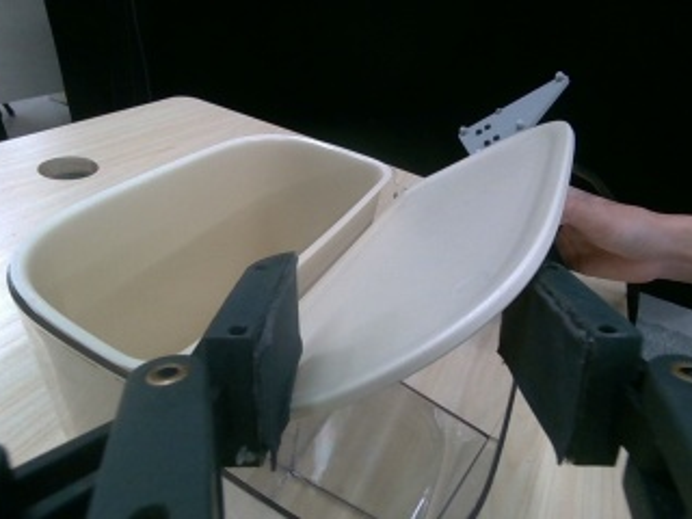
- depth at the spot at 202,405: 6.2 cm
- depth at the spot at 336,210: 24.3 cm
- depth at the spot at 416,418: 28.2 cm
- depth at the spot at 420,379: 30.8 cm
- depth at the spot at 137,262: 18.8 cm
- depth at the spot at 130,91: 145.9 cm
- the spot at 236,68 observed depth: 114.1 cm
